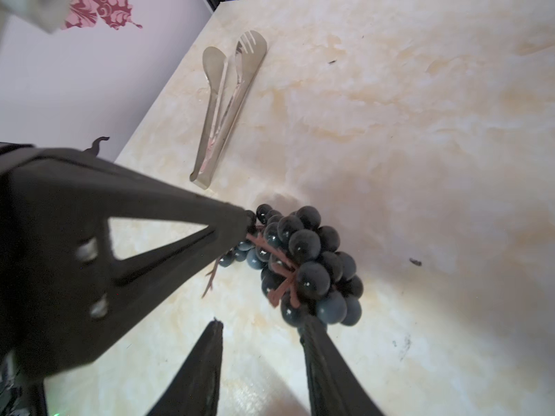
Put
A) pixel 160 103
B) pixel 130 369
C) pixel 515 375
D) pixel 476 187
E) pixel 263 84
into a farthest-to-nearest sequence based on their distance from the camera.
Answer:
pixel 160 103 → pixel 263 84 → pixel 130 369 → pixel 476 187 → pixel 515 375

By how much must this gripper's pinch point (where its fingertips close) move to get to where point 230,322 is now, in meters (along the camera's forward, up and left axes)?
(0.145, -0.064, 0.041)

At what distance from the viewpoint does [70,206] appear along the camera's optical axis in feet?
0.22

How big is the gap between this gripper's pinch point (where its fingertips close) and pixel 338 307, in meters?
0.05

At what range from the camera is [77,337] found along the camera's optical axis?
78 millimetres

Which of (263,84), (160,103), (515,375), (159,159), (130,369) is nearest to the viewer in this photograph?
(515,375)

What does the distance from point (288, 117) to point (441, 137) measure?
0.16 m

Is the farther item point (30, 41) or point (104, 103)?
point (104, 103)

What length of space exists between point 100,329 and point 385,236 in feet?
0.66

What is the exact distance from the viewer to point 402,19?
0.27 metres

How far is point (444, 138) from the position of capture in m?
0.21

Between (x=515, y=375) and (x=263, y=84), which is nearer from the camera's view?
(x=515, y=375)

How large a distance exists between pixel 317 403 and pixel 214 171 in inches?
11.27

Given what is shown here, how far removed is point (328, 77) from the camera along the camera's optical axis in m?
0.29

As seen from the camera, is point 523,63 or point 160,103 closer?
point 523,63

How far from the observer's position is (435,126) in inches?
8.65

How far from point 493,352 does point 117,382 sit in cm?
36.7

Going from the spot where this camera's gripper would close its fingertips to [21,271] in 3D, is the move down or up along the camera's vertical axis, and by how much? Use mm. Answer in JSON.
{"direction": "up", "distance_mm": 28}

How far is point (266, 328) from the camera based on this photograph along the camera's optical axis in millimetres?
224

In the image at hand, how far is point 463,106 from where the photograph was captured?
21.5 cm

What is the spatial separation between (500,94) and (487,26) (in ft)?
0.25

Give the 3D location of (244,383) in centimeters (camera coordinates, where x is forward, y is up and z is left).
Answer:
(21.7, -14.8, 3.1)

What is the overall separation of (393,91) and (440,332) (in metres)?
0.21

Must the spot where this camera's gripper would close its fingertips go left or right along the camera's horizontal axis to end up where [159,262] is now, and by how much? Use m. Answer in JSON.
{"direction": "left", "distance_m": 0.044}

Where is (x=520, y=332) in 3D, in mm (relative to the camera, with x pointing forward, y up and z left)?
(160, -72, -149)

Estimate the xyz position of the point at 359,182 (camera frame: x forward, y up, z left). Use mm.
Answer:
(232, 24, -79)

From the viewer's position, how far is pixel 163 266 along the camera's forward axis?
0.325 feet
